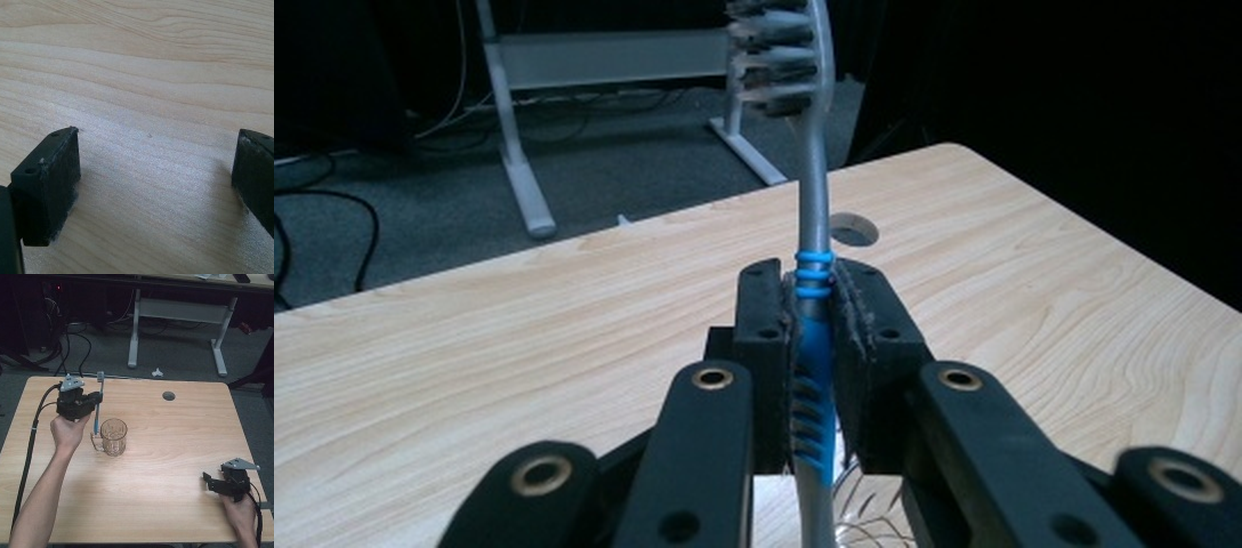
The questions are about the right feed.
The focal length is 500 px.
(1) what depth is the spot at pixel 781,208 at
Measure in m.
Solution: Approx. 0.458 m
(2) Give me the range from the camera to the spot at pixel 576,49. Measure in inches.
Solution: Approx. 56.3 in
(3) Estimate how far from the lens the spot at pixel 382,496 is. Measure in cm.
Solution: Approx. 23.7 cm
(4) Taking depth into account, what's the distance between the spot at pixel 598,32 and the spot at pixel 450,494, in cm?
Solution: Approx. 147.2 cm
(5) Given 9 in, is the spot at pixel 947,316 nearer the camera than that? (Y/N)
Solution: N
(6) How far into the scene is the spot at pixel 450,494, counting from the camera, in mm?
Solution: Approx. 242 mm
